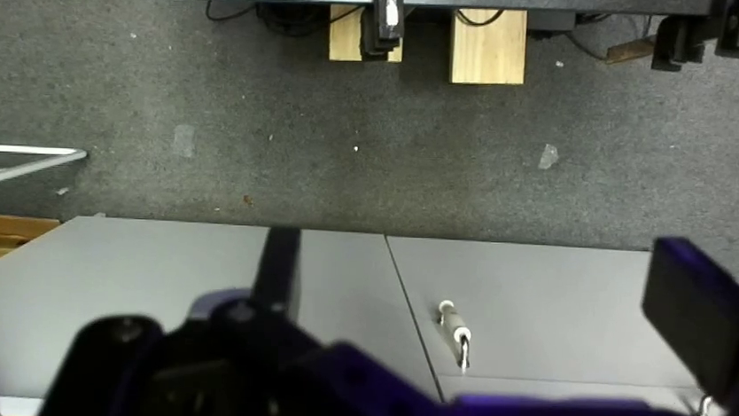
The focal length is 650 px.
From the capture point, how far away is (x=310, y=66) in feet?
3.923

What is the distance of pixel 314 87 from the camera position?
1202 mm

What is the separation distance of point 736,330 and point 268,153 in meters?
1.123

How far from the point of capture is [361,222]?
4.088ft

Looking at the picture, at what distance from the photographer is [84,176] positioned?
1.198 metres

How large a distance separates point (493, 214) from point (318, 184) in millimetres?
342

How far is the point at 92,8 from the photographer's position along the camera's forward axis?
115.4 centimetres

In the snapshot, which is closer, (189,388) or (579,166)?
(189,388)

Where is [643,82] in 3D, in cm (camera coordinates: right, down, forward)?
(51.3, -23.5, 124.6)

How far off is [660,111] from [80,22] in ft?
3.581

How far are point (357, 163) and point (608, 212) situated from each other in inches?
19.42

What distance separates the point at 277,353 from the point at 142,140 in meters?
1.177

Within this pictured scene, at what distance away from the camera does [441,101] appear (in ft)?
4.013

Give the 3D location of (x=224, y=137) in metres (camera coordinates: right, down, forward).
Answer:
(-0.272, -0.131, 1.204)

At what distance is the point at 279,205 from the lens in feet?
4.036

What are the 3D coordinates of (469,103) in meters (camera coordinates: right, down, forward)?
(0.185, -0.197, 1.228)

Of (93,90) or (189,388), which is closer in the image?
(189,388)

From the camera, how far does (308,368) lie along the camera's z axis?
94 mm

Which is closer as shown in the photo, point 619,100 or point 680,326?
point 680,326

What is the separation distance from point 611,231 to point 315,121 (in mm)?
610

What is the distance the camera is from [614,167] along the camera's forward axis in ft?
4.150
